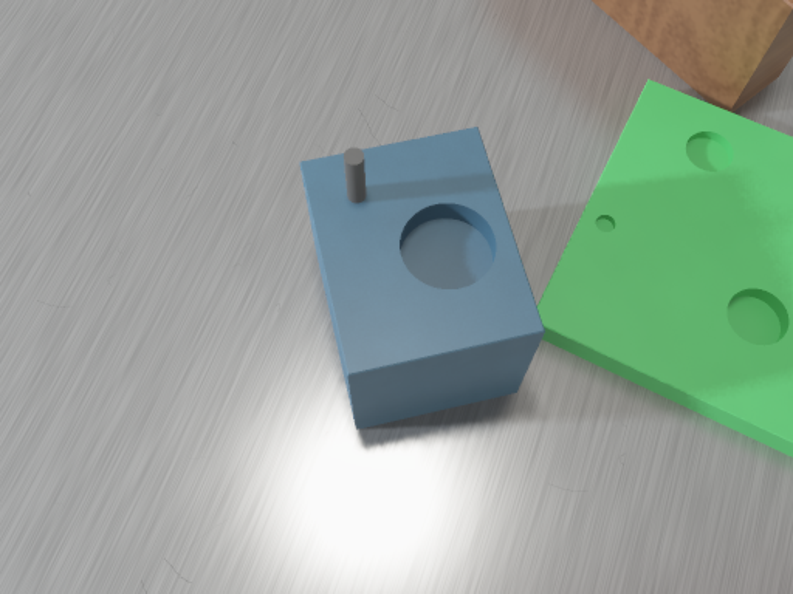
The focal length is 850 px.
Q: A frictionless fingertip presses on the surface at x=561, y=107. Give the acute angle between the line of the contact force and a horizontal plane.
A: 90 degrees
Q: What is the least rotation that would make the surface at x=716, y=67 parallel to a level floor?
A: 90 degrees
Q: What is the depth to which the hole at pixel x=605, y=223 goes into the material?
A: 0.4 cm
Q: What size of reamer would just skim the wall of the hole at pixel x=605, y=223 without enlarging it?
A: 0.9 cm
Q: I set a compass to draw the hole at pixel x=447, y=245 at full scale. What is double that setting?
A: 3.4 cm
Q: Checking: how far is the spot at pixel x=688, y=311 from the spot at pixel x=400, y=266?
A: 13.4 cm
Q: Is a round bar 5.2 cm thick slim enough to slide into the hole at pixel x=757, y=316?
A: No
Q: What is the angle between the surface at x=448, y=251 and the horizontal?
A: 0 degrees
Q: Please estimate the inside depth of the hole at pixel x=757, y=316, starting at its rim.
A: 0.9 cm
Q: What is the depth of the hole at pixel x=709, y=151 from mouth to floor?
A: 0.6 cm
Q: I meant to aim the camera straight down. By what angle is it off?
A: 23 degrees
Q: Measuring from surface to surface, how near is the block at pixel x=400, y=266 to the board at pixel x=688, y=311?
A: 1.1 cm
